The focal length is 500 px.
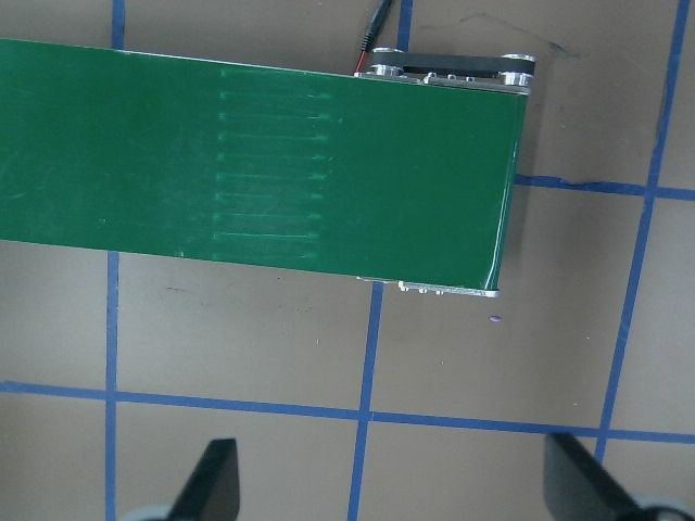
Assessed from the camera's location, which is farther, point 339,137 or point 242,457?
point 242,457

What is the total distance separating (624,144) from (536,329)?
0.18 meters

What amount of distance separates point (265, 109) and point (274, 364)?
0.777 feet

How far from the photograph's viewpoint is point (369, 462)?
49.8cm

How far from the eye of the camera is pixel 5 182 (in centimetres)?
37.8

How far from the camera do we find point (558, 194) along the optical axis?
454 millimetres

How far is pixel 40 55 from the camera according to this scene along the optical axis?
363mm

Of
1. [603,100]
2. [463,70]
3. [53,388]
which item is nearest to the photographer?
[463,70]

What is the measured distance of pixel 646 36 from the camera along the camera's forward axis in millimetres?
431

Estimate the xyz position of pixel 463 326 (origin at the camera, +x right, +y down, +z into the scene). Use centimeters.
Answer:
(10.5, 6.3, 47.4)

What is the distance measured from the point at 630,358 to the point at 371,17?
1.299 feet

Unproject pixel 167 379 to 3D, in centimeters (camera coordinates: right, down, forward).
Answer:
(-17.6, 11.4, 48.0)

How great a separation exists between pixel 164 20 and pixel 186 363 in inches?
12.02

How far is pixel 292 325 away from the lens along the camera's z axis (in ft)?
1.55

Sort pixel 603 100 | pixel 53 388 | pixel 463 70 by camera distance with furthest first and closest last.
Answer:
pixel 53 388
pixel 603 100
pixel 463 70

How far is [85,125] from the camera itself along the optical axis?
0.37 m

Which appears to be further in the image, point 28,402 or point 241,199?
point 28,402

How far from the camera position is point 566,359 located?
0.48m

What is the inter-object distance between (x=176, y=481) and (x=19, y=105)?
0.37m

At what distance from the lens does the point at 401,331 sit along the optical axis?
47.4 cm

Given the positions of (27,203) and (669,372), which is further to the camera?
(669,372)

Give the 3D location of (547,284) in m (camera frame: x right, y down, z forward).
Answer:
(0.183, 0.023, 0.469)

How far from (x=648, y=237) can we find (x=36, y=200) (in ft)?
1.71
